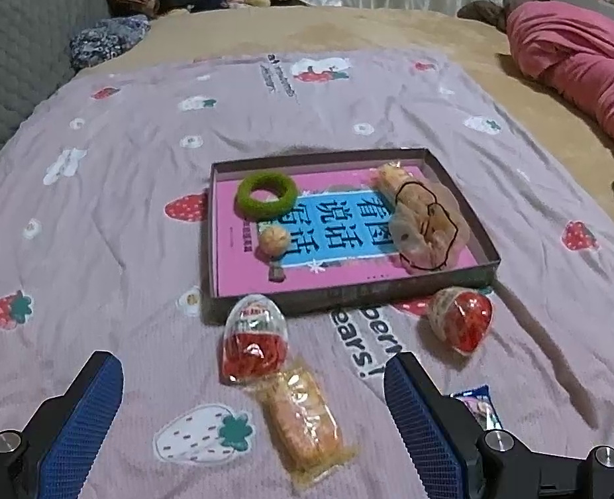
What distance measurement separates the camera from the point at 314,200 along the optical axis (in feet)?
1.690

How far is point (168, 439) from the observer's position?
0.939 feet

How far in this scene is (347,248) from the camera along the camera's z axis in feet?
1.492

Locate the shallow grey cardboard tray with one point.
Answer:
[207, 258]

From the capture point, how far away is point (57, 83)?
0.933 m

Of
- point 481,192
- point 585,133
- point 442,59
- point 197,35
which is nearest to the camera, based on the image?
point 481,192

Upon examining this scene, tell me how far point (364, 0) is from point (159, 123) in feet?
7.548

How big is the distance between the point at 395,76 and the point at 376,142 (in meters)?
0.316

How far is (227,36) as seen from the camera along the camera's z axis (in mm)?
1131

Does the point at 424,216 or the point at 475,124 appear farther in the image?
the point at 475,124

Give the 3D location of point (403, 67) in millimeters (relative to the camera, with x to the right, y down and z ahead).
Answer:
(234, -419, 872)

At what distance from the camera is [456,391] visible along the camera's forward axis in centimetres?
32.0

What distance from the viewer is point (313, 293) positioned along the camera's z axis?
382mm

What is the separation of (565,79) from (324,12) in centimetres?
94.3

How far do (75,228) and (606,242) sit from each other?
2.361ft

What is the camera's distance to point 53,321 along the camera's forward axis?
1.164 ft

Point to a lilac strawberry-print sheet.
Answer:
(104, 218)

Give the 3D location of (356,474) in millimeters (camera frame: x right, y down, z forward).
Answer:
(41, 166, 271)
